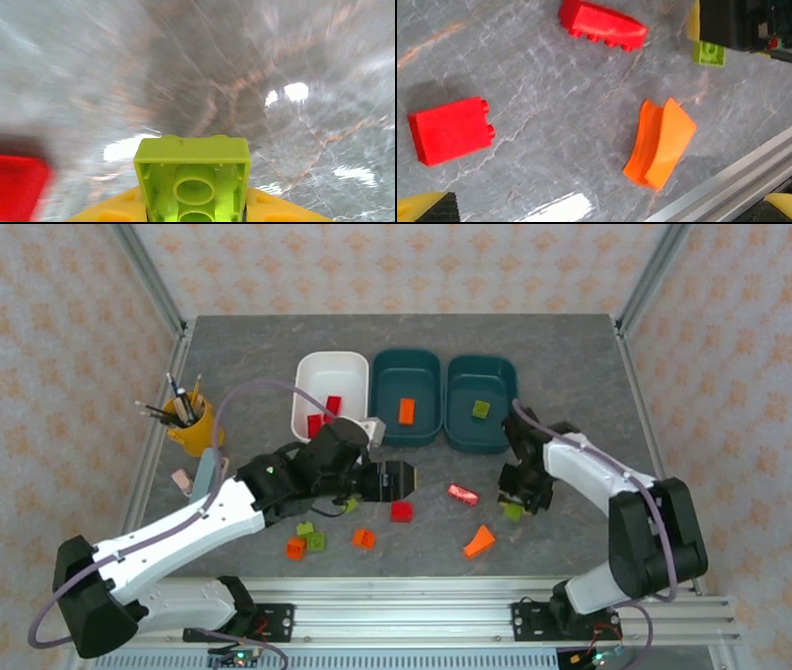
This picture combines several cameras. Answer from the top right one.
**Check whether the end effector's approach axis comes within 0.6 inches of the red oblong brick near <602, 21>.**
No.

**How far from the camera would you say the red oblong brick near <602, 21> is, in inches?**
11.7 inches.

